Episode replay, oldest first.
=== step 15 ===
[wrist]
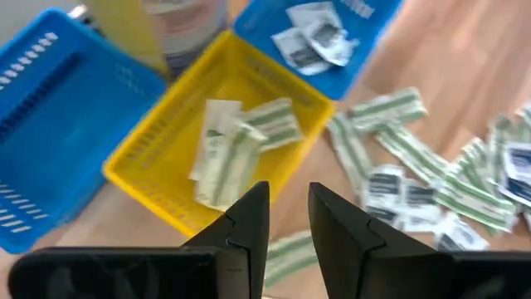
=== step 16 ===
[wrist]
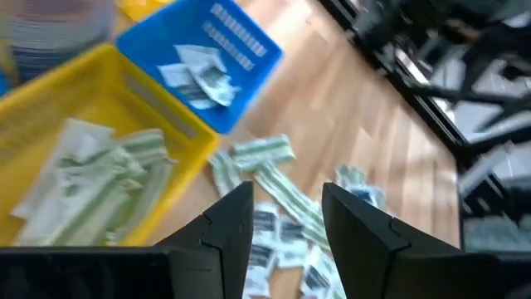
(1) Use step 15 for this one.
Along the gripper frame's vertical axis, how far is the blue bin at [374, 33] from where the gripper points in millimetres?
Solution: Target offset 74 millimetres up.
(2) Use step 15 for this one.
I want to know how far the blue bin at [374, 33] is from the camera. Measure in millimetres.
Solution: Close to 254 millimetres.
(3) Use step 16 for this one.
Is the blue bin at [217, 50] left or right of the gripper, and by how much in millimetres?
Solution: It's 72 millimetres left.
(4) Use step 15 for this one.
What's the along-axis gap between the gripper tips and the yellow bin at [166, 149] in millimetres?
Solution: About 136 millimetres along the axis.
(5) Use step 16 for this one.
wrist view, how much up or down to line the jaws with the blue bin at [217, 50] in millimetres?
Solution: A correction of 60 millimetres up.
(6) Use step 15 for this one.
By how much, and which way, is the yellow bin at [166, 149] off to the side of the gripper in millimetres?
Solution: Estimate: 104 millimetres left.
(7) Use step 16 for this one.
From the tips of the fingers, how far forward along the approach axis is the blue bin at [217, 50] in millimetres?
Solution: 254 millimetres from the fingertips.
